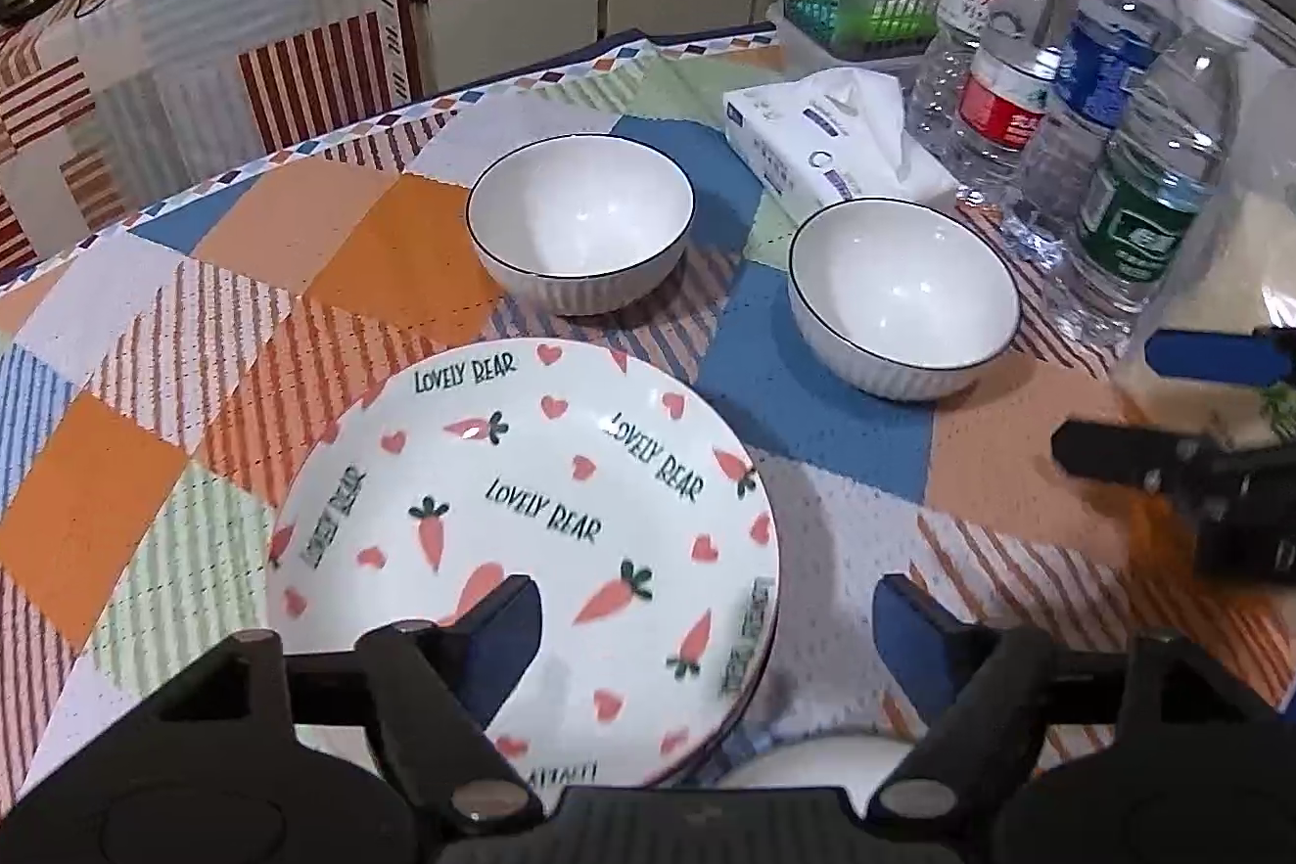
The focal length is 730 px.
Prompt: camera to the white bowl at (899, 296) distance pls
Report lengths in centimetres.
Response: 38.7 cm

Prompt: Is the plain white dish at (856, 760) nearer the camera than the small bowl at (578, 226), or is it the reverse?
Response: the plain white dish

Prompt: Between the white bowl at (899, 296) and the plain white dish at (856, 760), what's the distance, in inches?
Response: 10.1 in

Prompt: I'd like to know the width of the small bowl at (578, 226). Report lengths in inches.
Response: 4.5 in

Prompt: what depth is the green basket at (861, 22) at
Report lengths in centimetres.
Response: 46.0 cm

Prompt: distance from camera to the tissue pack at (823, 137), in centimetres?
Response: 40.9 cm

